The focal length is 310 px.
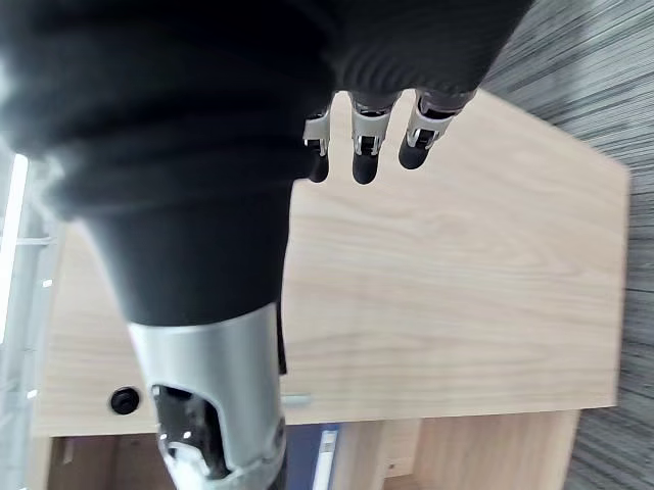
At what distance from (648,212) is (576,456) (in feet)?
1.564

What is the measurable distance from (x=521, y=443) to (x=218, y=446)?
0.782 metres

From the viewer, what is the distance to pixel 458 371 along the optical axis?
1.325 feet

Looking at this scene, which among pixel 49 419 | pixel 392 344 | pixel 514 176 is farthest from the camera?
pixel 514 176

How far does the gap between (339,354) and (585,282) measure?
18.34 inches

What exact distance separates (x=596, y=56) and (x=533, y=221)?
1.612 ft

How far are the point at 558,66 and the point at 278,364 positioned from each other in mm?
986

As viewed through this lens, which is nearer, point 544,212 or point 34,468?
point 34,468

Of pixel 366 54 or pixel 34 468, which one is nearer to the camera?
pixel 366 54

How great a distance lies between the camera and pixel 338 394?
33.3cm

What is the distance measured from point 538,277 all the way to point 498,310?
9.9 cm

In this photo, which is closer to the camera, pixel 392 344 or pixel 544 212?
pixel 392 344

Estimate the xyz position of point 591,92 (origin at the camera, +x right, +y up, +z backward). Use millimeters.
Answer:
(586, 350, -647)

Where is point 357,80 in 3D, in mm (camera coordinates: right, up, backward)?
(9, 43, -75)

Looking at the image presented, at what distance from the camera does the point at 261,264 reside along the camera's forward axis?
0.200 feet

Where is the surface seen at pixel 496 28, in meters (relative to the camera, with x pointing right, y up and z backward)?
(0.037, 0.048, -0.064)

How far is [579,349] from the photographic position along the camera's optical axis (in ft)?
1.662

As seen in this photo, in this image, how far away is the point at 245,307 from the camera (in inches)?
2.38

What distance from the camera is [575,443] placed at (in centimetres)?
58.5

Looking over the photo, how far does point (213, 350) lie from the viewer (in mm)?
62

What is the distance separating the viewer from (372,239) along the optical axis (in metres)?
0.363

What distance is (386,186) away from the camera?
36.3cm

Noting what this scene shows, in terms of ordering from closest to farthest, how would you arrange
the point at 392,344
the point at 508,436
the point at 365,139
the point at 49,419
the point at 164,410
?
the point at 164,410
the point at 365,139
the point at 49,419
the point at 392,344
the point at 508,436
